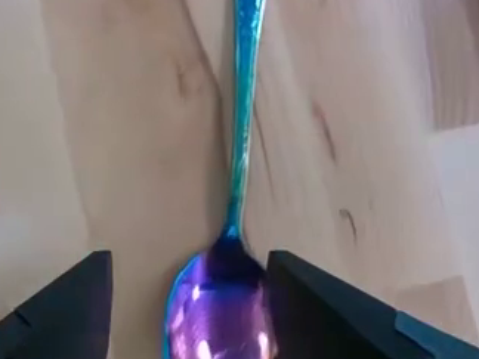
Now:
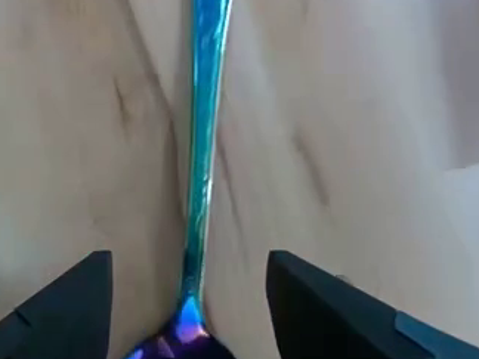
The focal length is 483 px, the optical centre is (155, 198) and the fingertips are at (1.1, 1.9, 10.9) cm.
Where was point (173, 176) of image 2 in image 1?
[220, 137]
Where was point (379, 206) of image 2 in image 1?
[377, 161]
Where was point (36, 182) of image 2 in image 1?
[116, 143]
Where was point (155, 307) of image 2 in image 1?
[206, 230]
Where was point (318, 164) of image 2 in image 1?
[330, 129]
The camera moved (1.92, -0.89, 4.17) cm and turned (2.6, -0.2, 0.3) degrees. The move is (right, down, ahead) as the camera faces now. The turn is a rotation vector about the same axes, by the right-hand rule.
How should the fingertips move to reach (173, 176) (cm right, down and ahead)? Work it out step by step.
In image 1: (220, 137)
Lens distortion: small
Without the rotation = (220, 137) rotated by (-2.6, 0.2, -0.3) degrees = (221, 159)
Parallax in x = 221 − 173 = 48 px
Pixels from centre = 221 − 155 = 66 px
Depth = (focal length × move right − pixels from centre × move ahead) ÷ parallax = (483 × 1.92 − 66 × 4.17) ÷ 48 = (927.36 − 275.22) ÷ 48 = 652.14 ÷ 48 = 13.6 cm
Right of the camera = (x − centre x) × depth ÷ focal length = (173 − 155) × 13.6 ÷ 483 = 0.5 cm
Down from the camera = (y − centre y) × depth ÷ focal length = (176 − 198) × 13.6 ÷ 483 = -0.6 cm
From the fingertips = (right, down, depth) − fingertips = (0.5, -0.6, 13.6) − (1.1, 1.9, 10.9) = (-0.6, -2.5, 2.7) cm
Between the fingers? no
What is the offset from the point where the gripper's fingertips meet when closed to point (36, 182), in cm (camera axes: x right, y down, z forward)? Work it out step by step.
In image 1: (116, 143)
Lens distortion: small
Without the rotation = (116, 143) rotated by (-2.6, 0.2, -0.3) degrees = (118, 165)
Parallax in x = 118 − 36 = 82 px
Pixels from centre = 118 − 155 = -37 px
Depth = (focal length × move right − pixels from centre × move ahead) ÷ parallax = (483 × 1.92 − (-37) × 4.17) ÷ 82 = (927.36 − (-154.29)) ÷ 82 = 1081.65 ÷ 82 = 13.2 cm
Right of the camera = (x − centre x) × depth ÷ focal length = (36 − 155) × 13.2 ÷ 483 = -3.3 cm
Down from the camera = (y − centre y) × depth ÷ focal length = (182 − 198) × 13.2 ÷ 483 = -0.4 cm
From the fingertips = (right, down, depth) − fingertips = (-3.3, -0.4, 13.2) − (1.1, 1.9, 10.9) = (-4.4, -2.3, 2.3) cm
Between the fingers? no
